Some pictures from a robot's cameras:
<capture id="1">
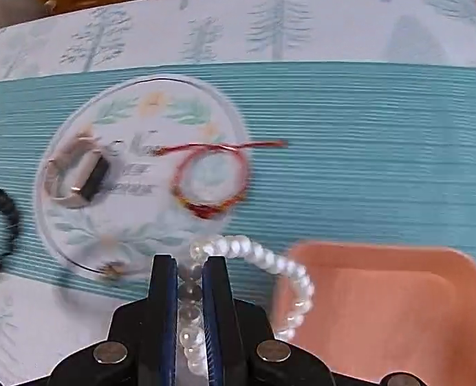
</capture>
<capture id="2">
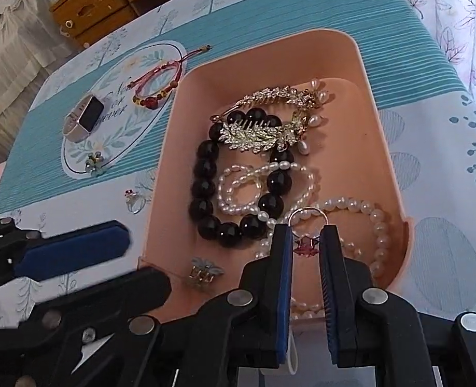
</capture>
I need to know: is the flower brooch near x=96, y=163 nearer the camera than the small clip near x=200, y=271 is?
No
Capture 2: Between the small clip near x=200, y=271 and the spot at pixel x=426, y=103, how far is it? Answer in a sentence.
The 3D distance between the spot at pixel x=426, y=103 and the small clip near x=200, y=271 comes to 18.1 cm.
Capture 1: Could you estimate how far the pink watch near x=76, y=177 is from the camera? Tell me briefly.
The depth of the pink watch near x=76, y=177 is 36.8 cm.
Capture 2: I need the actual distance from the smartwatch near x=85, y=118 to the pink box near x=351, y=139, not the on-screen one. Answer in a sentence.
The straight-line distance between the smartwatch near x=85, y=118 and the pink box near x=351, y=139 is 30.6 cm.
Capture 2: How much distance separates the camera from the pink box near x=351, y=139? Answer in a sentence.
Relative to the camera, the pink box near x=351, y=139 sits at a depth of 18.9 cm.
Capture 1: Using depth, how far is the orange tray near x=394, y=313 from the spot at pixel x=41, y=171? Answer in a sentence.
A straight line from the orange tray near x=394, y=313 to the spot at pixel x=41, y=171 would be 33.6 cm long.
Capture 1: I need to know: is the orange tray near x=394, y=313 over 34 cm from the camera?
No
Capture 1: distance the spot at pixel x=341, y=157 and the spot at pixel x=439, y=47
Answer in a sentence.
The segment joining the spot at pixel x=341, y=157 and the spot at pixel x=439, y=47 has a length of 16.2 cm.
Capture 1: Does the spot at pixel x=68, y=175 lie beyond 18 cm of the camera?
Yes
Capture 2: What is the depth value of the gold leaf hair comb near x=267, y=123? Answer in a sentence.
The estimated depth of the gold leaf hair comb near x=267, y=123 from the camera is 20.8 cm.
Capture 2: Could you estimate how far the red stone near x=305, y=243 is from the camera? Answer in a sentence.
The red stone near x=305, y=243 appears at a camera distance of 17.1 cm.
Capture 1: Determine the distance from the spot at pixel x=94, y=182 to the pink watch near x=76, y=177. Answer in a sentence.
Measured point to point, the spot at pixel x=94, y=182 and the pink watch near x=76, y=177 are 3.2 cm apart.
